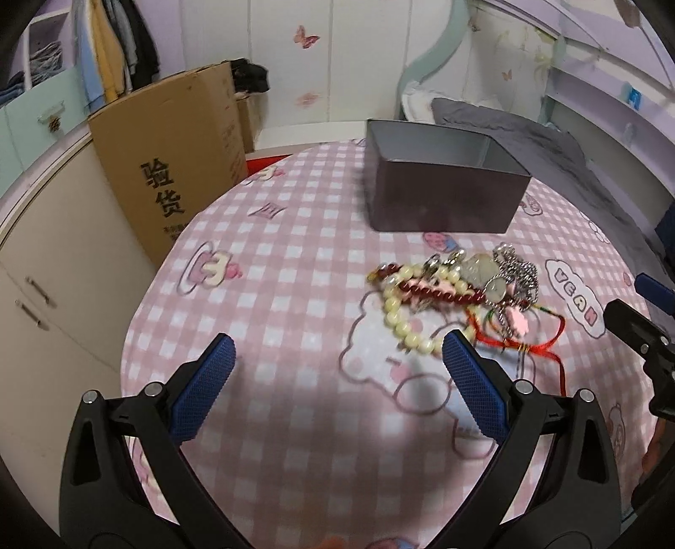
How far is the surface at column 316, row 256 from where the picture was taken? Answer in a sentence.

The surface at column 316, row 256 has a depth from the camera of 195 millimeters.

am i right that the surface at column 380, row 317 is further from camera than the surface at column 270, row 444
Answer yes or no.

yes

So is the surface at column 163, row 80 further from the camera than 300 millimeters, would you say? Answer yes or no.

yes

